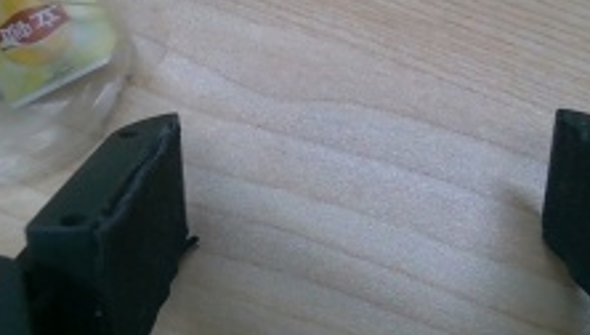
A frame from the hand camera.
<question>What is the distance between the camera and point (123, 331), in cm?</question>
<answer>7.1 cm</answer>
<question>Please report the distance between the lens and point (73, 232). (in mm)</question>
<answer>64 mm</answer>
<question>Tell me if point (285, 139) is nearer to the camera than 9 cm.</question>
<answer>No</answer>
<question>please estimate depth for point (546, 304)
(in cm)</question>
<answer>10.4 cm</answer>
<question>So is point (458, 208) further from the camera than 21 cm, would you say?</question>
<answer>No</answer>
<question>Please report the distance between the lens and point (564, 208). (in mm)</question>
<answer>87 mm</answer>
